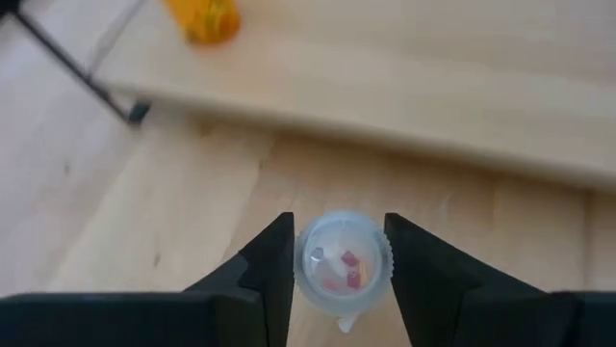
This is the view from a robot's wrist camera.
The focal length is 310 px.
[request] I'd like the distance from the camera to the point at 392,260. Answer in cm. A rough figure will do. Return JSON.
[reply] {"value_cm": 9}
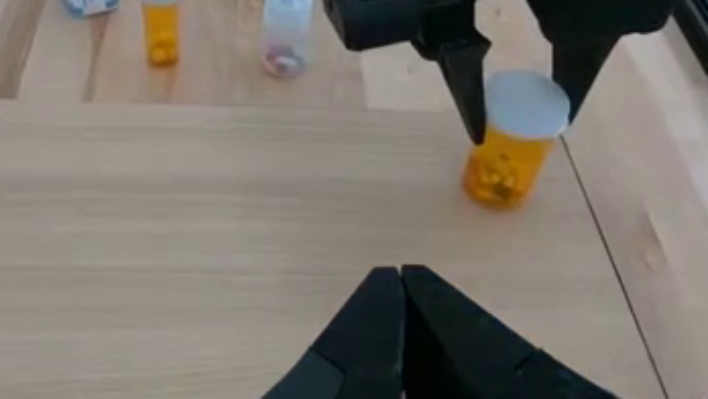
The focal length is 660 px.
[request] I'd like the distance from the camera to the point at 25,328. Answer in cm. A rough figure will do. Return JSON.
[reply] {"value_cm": 29}
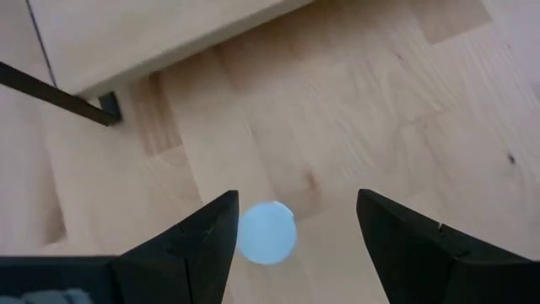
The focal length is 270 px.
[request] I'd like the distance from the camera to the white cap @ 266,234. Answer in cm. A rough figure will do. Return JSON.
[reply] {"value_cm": 12}
